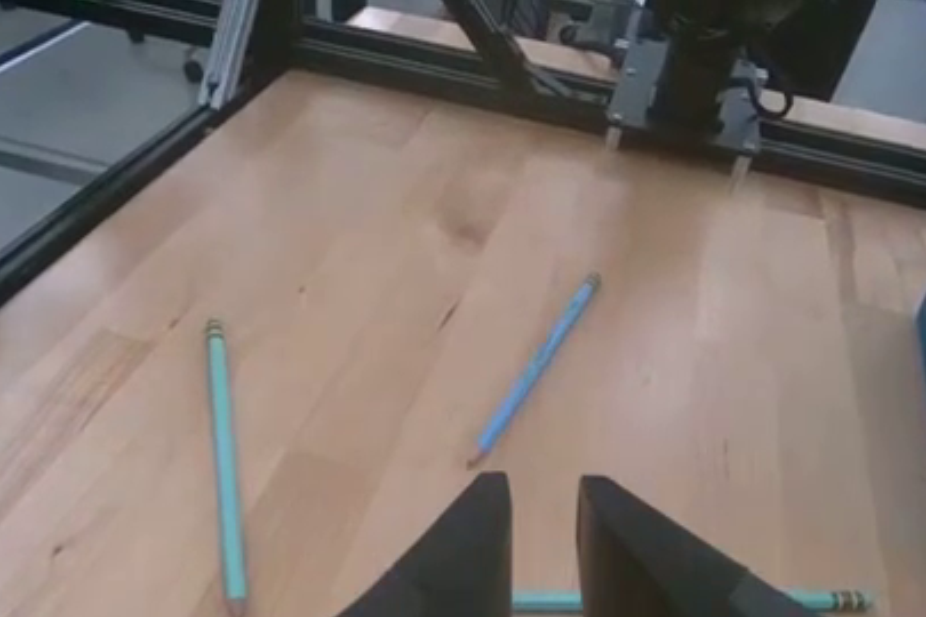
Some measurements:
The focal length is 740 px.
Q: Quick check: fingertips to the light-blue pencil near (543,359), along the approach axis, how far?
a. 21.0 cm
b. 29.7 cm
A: b
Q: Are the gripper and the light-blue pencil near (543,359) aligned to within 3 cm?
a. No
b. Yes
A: a
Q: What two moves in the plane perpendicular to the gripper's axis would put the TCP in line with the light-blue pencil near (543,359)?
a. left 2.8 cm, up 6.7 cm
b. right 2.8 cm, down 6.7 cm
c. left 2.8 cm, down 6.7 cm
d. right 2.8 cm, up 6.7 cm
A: b
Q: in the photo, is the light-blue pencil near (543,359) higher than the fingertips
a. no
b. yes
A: b
